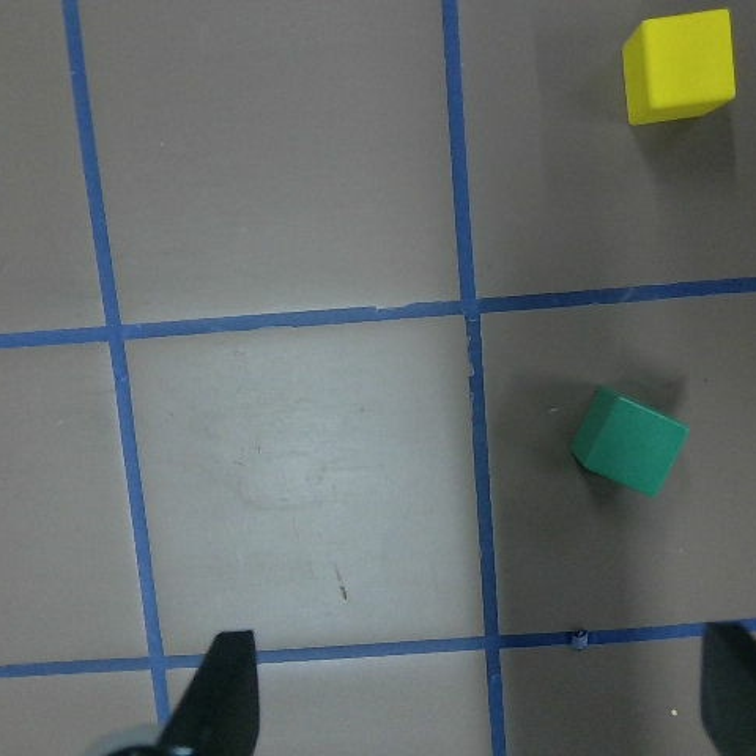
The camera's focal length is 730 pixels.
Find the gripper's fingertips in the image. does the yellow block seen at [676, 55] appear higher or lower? Higher.
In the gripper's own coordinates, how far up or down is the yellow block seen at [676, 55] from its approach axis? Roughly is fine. 21 cm up.
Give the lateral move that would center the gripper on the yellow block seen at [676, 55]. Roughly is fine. 13 cm right.
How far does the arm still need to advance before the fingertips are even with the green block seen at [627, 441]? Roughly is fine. 29 cm.
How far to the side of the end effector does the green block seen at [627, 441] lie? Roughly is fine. 11 cm right.
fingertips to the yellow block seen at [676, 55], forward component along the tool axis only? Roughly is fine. 28 cm.
